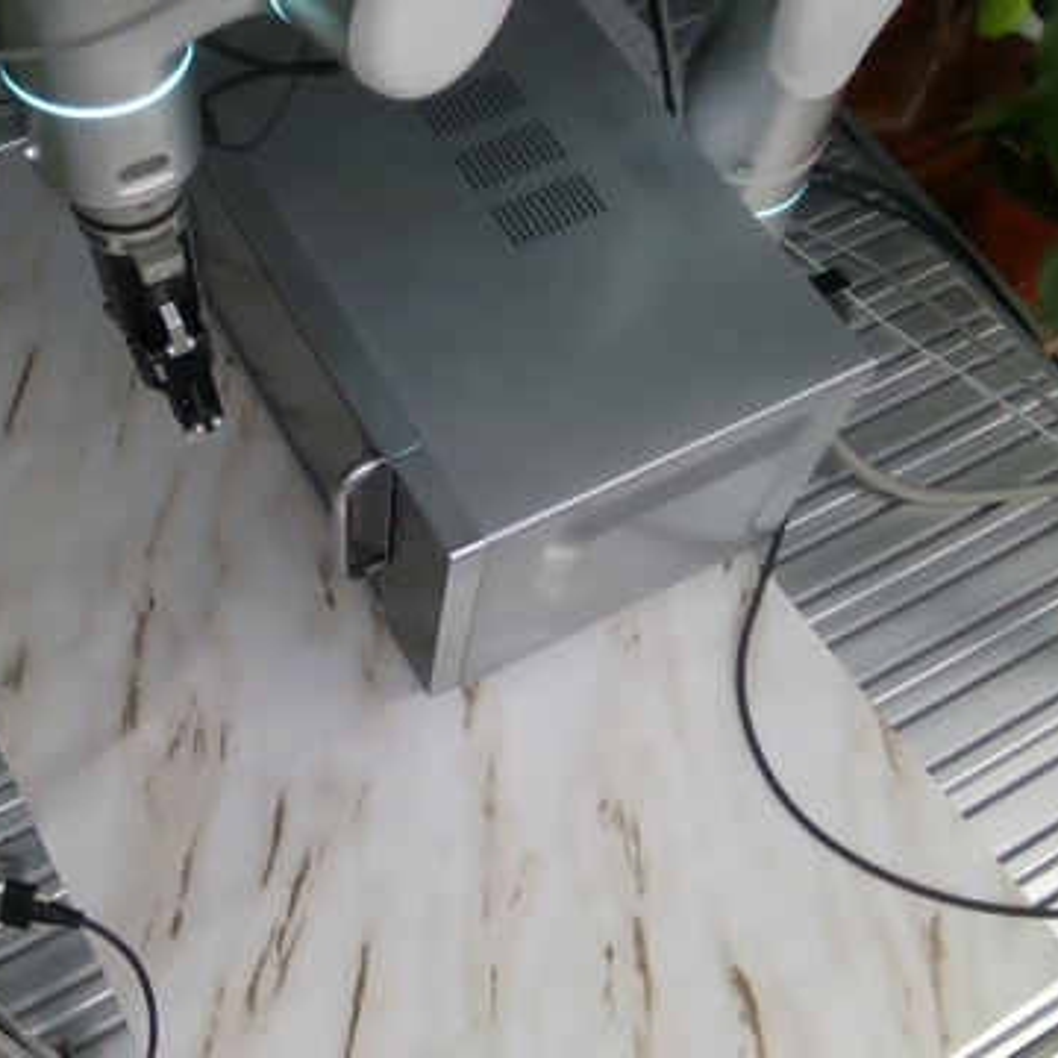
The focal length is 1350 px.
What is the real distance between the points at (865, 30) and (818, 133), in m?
0.102
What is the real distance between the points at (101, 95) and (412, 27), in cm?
16.2
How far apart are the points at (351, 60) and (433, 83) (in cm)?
4.4
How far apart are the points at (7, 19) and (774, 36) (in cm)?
53.2
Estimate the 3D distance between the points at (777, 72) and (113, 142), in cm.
49.7
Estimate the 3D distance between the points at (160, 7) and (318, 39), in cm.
7.7
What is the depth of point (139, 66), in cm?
66.3
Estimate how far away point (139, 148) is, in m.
0.708
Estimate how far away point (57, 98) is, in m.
0.670
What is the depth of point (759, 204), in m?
1.069
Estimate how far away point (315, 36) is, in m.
0.650
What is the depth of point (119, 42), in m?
0.643
